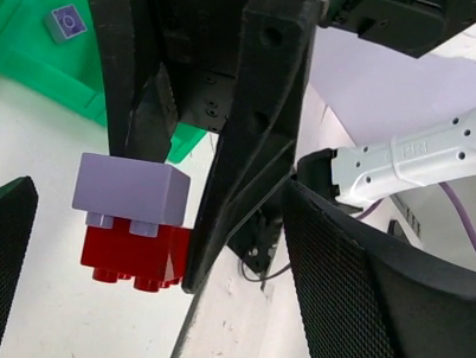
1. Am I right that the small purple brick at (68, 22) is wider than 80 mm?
no
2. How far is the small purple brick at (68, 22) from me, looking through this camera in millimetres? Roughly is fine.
484
